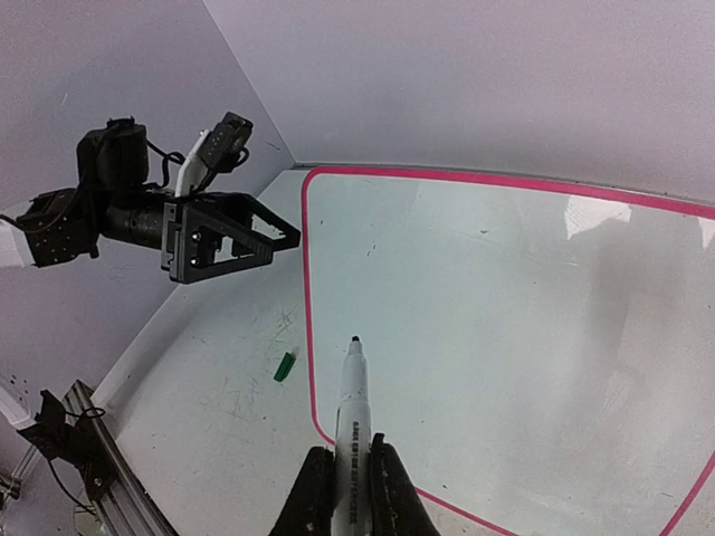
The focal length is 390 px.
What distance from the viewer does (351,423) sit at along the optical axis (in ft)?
0.335

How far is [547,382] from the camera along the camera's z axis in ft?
0.699

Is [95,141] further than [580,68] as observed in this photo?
No

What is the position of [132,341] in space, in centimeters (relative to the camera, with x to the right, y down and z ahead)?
(-47.4, 16.1, 74.1)

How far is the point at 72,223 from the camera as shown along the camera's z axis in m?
0.304

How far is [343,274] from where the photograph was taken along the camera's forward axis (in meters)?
0.309

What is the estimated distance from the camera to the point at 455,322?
0.250m

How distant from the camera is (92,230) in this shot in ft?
1.061

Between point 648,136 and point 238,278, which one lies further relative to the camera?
point 238,278

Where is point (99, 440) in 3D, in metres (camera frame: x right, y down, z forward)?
(-0.435, 0.302, 0.529)

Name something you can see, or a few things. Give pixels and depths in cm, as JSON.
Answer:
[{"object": "white marker", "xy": [354, 396], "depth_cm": 11.2}]

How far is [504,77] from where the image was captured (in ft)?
1.628

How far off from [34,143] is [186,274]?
546 millimetres

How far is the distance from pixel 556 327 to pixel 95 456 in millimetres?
685

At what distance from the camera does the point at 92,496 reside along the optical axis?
0.445 metres

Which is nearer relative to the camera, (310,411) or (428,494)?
(428,494)

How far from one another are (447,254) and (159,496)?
50.7 centimetres

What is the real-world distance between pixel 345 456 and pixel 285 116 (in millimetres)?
902
